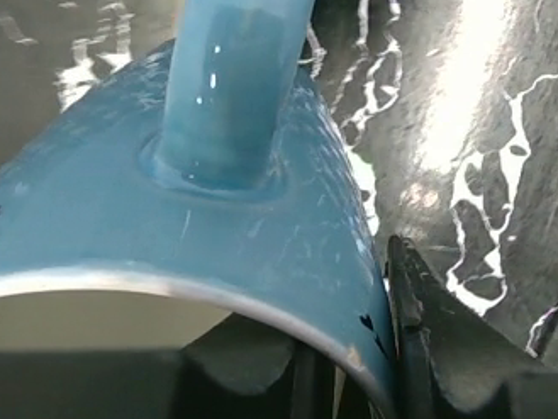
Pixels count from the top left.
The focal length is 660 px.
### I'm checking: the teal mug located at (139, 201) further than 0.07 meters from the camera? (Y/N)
Y

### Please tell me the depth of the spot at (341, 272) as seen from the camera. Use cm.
Around 9.6 centimeters

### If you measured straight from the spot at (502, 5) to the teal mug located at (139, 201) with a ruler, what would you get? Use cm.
Around 16.3 centimeters

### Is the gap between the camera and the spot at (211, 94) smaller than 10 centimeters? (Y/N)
Y

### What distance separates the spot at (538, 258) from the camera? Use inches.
Around 10.0 inches

